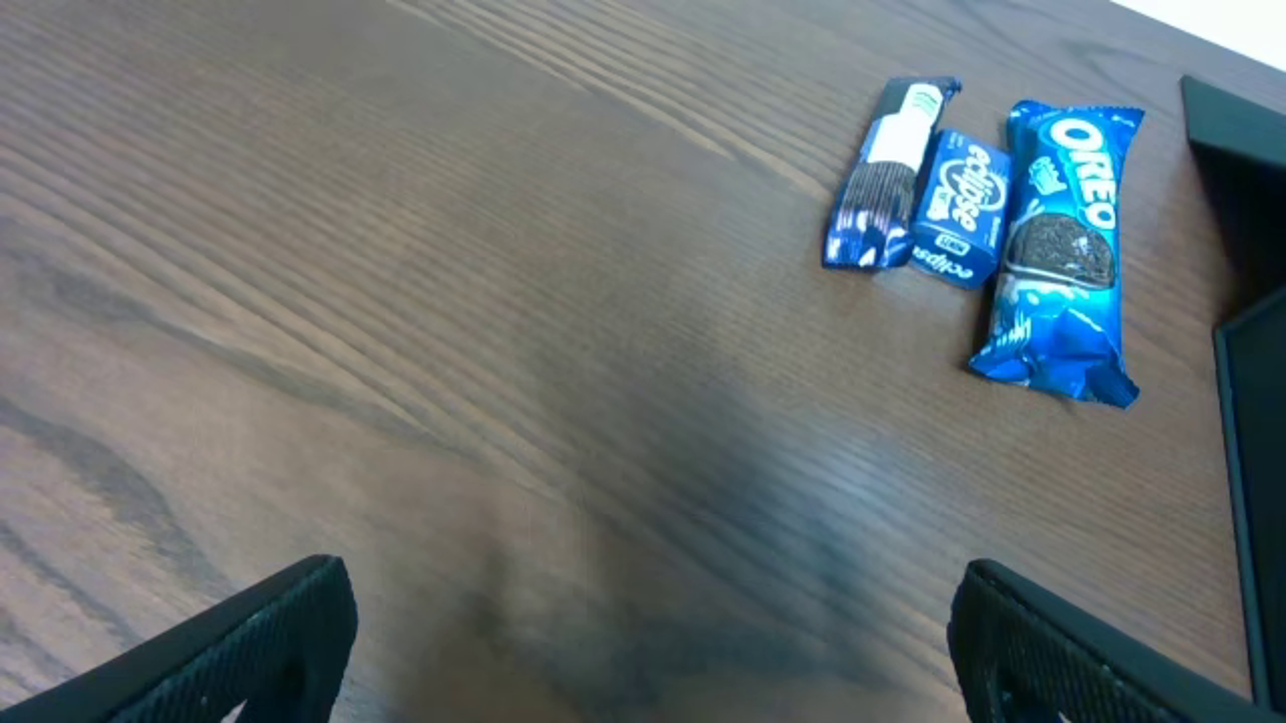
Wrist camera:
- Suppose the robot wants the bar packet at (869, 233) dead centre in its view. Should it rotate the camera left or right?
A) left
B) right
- B
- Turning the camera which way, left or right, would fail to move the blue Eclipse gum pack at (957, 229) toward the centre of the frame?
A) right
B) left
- B
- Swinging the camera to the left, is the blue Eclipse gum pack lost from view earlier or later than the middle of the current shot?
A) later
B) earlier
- B
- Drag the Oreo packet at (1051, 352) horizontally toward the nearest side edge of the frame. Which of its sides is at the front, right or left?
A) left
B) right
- B
